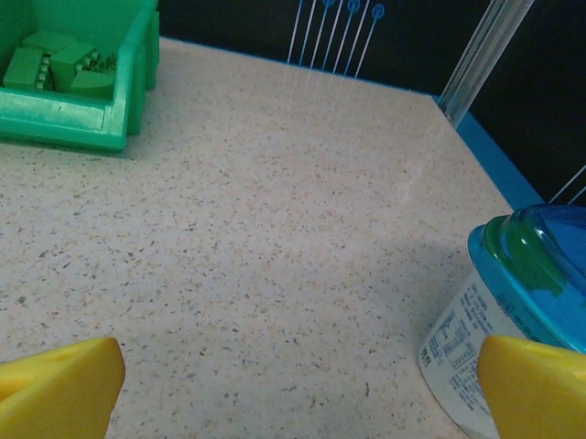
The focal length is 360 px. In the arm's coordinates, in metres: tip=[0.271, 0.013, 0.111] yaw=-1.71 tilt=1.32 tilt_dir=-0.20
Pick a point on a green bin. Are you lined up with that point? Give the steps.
Green bin: pixel (43, 116)
Where the gripper would land if lowered vertically: below the image
Offset right in the image ≈ -0.166 m
Offset up in the image ≈ 0.184 m
Image right, in the arm's axes = (cos(yaw), sin(yaw)) = (cos(-1.71), sin(-1.71)) = (-0.139, -0.990)
Image up, in the arm's axes = (-sin(yaw), cos(yaw)) = (0.990, -0.139)
Move = offset right × image right + offset up × image up = -0.166 × (-0.139, -0.990) + 0.184 × (0.990, -0.139) = (0.205, 0.139) m
New position = tip + move = (0.271, 0.013) + (0.205, 0.139) = (0.476, 0.152) m
Distance to move = √(0.205² + 0.139²) = 0.248 m
Lined up (within 0.02 m)? 0.248 ≥ 0.02, so no
